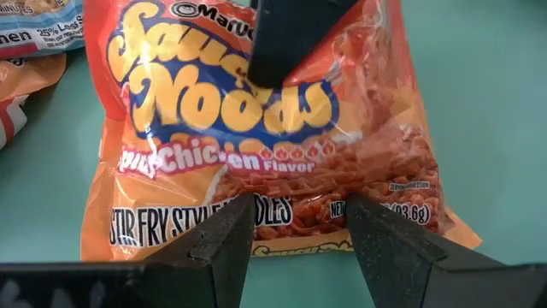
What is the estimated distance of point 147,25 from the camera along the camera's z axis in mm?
94

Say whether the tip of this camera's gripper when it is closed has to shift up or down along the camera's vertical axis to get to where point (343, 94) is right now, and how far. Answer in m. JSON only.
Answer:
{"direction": "up", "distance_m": 0.041}

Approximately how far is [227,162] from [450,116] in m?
0.117

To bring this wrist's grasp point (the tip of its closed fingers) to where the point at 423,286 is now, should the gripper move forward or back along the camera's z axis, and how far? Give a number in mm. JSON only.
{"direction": "back", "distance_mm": 50}

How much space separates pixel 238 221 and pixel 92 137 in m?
0.104

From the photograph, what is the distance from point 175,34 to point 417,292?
0.102 meters

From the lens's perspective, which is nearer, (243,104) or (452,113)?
(243,104)

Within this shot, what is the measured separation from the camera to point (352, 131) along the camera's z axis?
97 millimetres

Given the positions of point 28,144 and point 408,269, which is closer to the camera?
point 408,269

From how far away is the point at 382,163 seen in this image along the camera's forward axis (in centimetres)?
10.1

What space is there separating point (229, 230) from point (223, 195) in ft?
0.082

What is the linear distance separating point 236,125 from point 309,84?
2.9cm

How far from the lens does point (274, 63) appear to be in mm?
91

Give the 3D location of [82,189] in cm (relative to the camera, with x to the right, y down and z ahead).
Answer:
(-9.0, 1.5, 12.8)

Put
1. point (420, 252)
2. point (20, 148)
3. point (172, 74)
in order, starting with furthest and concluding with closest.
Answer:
point (20, 148) → point (172, 74) → point (420, 252)

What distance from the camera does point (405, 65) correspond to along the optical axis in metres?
0.107

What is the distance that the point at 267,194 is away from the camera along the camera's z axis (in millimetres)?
100

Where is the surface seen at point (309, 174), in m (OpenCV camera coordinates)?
(0.012, 0.006, 0.098)

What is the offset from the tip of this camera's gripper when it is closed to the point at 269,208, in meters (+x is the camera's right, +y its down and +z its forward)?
(-0.012, 0.000, -0.009)

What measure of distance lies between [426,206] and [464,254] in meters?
0.047

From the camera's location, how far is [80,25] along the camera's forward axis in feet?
0.520

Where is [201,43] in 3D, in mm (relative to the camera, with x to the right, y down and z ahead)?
(-25, -38, 93)

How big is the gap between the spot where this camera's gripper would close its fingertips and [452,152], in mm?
83

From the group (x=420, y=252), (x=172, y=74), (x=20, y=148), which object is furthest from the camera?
(x=20, y=148)

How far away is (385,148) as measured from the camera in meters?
0.101

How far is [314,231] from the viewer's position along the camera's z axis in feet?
0.339

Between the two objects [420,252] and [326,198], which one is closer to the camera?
[420,252]
